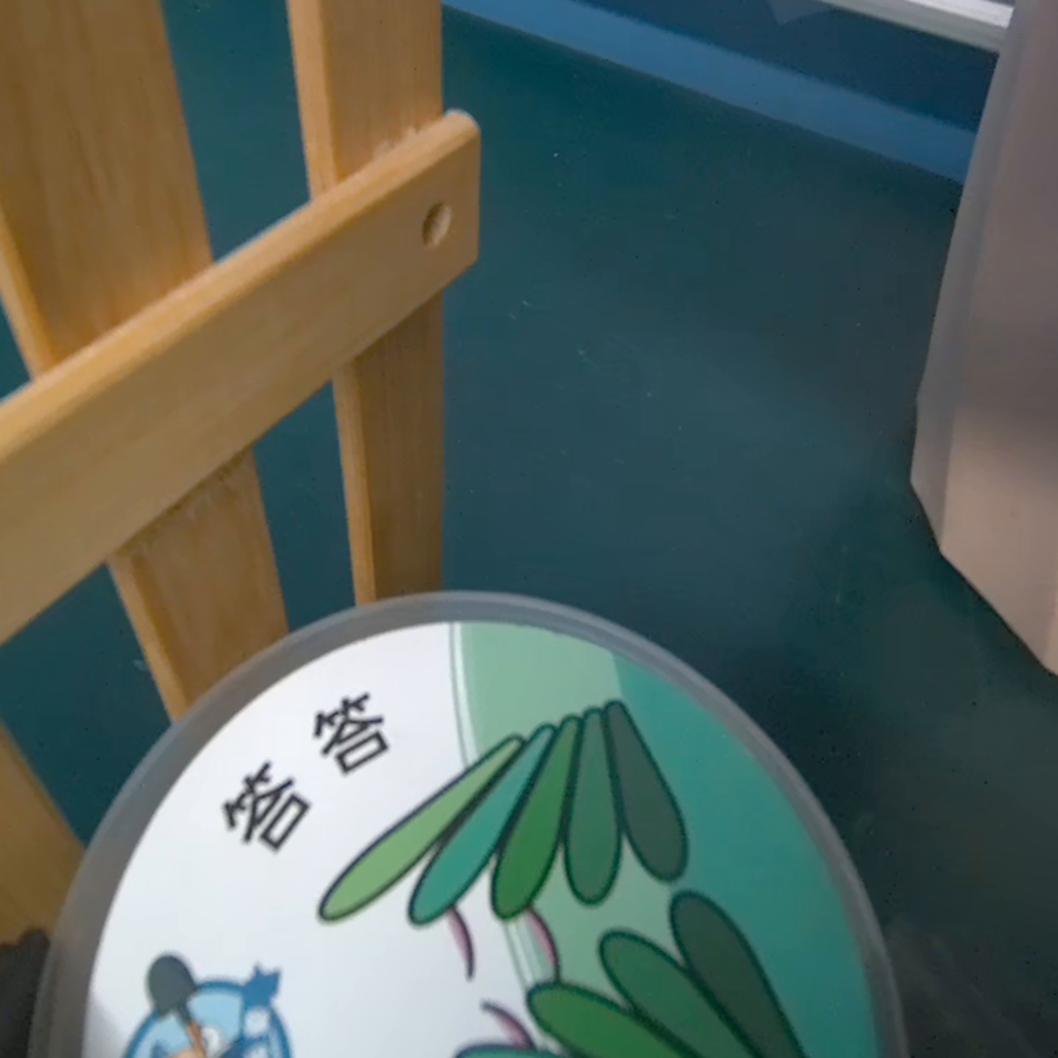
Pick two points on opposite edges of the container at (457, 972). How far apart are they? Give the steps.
Real size ~ 7.8 cm
Edges: (50, 972), (889, 972)
Size in the image = 889 - 50 = 839 px
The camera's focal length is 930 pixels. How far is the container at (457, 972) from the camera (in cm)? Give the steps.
Distance = focal length * real size / size in the image = 930 * 7.8 / 839 = 8.6 cm
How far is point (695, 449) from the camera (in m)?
0.29
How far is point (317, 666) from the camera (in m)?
0.10
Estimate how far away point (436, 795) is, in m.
0.09
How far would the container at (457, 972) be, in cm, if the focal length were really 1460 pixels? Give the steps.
Distance = focal length * real size / size in the image = 1460 * 7.8 / 839 = 13.6 cm
